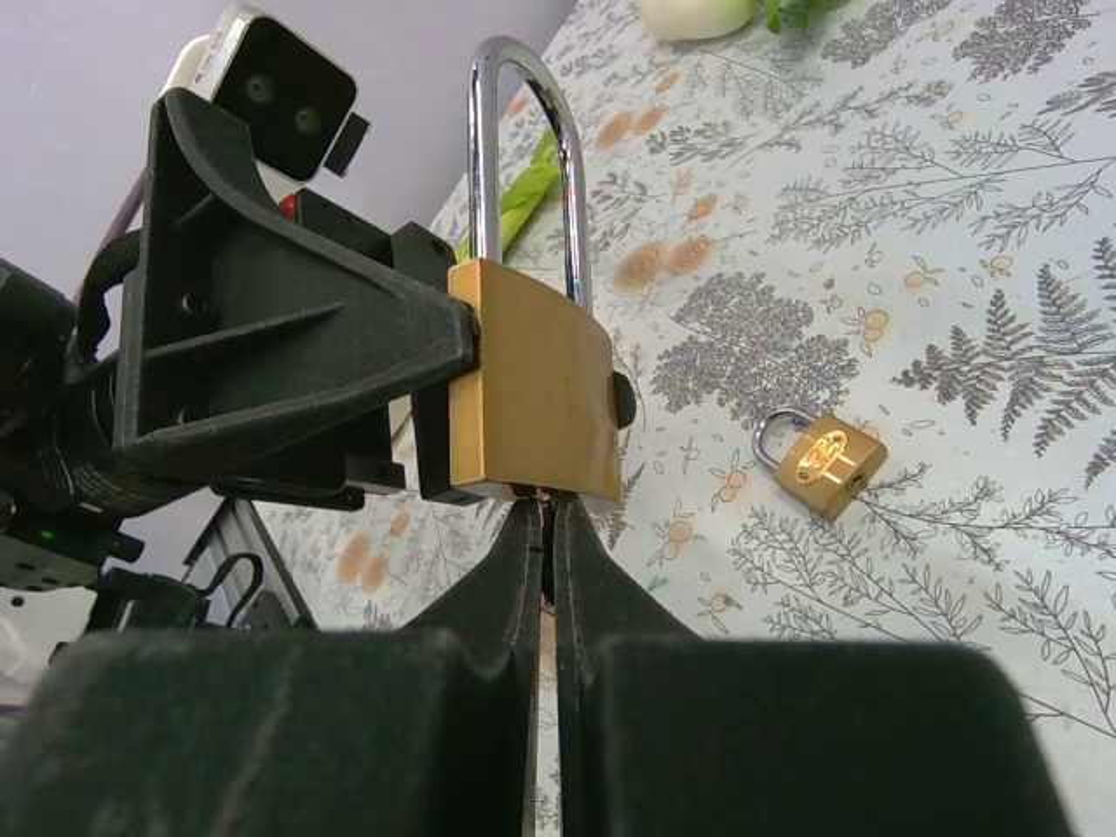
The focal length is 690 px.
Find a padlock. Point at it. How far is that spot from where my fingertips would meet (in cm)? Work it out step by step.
Where the fingertips would meet: at (552, 514), depth ≈ 14.9 cm
Padlock: at (834, 457), depth ≈ 27.7 cm
Forward = object depth − fingertip depth = 27.7 − 14.9 = 12.8 cm
Right of the fingertips ≈ 11.3 cm
Down from the fingertips ≈ -0.6 cm
Total distance = √(forward² + right² + down²) = √(12.8² + 11.3² + (-0.6)²) = 17.1 cm
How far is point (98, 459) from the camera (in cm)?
22.5
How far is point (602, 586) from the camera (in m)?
0.095
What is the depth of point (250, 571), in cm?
63.2
